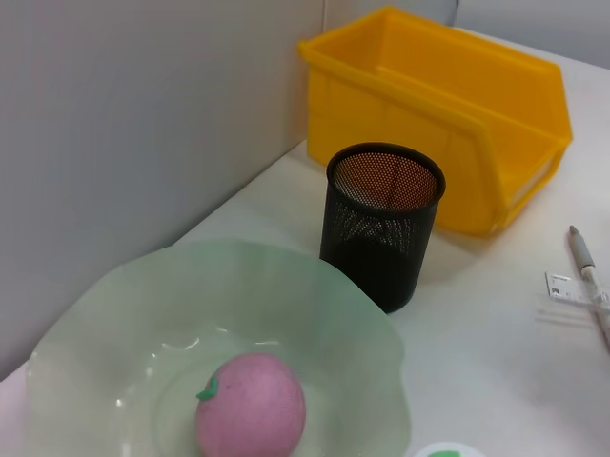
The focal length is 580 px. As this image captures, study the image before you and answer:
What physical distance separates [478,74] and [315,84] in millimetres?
158

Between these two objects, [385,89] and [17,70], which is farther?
[385,89]

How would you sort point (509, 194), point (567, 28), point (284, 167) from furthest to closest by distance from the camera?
point (567, 28) → point (284, 167) → point (509, 194)

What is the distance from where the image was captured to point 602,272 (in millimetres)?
494

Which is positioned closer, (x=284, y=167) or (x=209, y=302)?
(x=209, y=302)

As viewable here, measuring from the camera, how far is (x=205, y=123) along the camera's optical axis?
0.465 meters

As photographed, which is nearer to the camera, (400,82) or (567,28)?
(400,82)

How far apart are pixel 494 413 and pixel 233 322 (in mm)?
188

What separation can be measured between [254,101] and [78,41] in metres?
0.198

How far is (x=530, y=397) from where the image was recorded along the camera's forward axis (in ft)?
1.309

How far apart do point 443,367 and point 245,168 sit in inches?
10.05

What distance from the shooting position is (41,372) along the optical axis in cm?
33.4

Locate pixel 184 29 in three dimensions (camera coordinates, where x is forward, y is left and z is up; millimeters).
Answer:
(402, 78, 138)

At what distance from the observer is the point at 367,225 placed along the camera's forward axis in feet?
1.278

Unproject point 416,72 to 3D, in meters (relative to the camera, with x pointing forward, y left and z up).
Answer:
(0.597, -0.121, 0.162)

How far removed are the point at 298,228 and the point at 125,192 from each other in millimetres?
160

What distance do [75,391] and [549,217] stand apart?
43.0 cm

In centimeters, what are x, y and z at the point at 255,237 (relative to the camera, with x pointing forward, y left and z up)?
(50.2, 3.7, -0.6)

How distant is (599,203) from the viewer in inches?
22.27

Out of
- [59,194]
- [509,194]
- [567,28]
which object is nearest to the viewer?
[59,194]

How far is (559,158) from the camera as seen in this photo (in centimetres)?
53.4

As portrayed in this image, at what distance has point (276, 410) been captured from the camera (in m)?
0.321

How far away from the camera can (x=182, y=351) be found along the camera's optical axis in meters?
0.408
